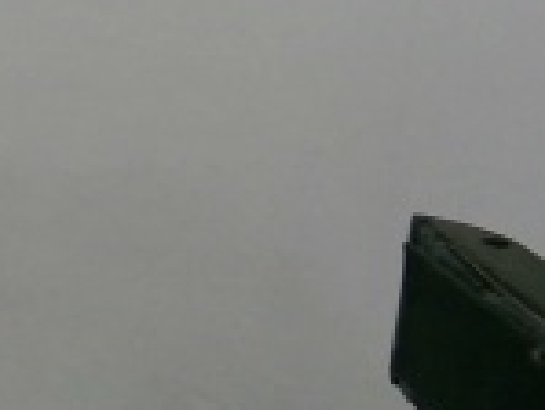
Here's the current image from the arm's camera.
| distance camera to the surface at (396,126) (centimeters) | 21.0 |
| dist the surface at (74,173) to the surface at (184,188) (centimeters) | 2.6 |
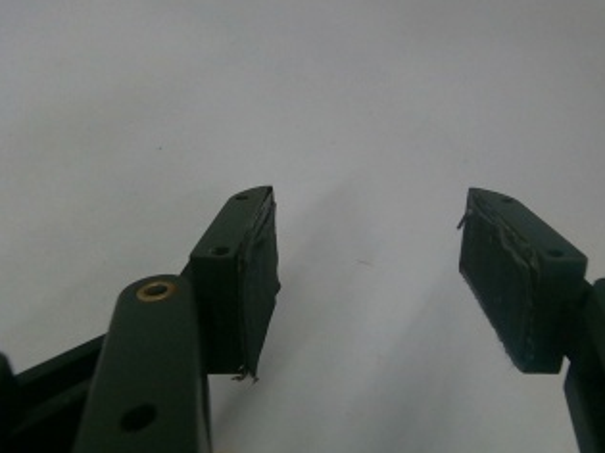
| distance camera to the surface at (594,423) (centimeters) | 6.1 |
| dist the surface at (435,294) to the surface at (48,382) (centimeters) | 11.6 |
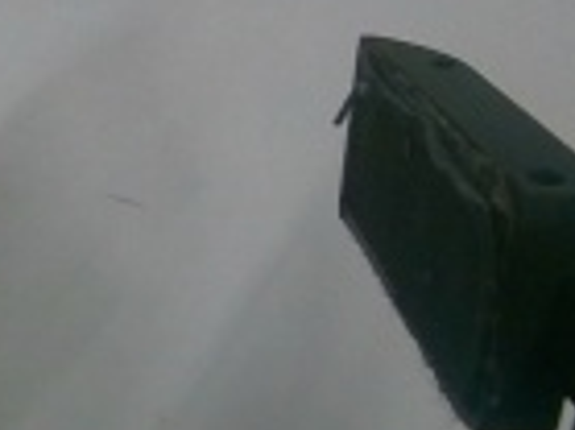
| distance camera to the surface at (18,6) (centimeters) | 13.6 |
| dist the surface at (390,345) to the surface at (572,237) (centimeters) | 6.9 |
